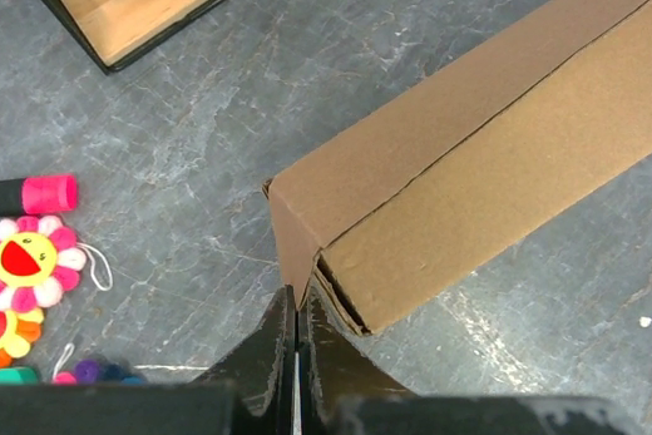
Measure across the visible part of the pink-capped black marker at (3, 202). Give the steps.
Physical size ≈ 2.6 cm
Endpoints: (2, 180), (5, 216)
Apparent size = √((5 - 2)² + (216 - 180)²) = 36 px
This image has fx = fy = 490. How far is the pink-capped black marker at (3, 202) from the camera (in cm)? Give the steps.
Distance = focal length × physical size / apparent size = 490 × 2.6 / 36 = 35.4 cm
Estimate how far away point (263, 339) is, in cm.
10.0
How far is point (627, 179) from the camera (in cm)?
33.7
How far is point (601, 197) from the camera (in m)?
0.336
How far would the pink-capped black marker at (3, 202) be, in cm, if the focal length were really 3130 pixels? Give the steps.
Distance = focal length × physical size / apparent size = 3130 × 2.6 / 36 = 226.1 cm
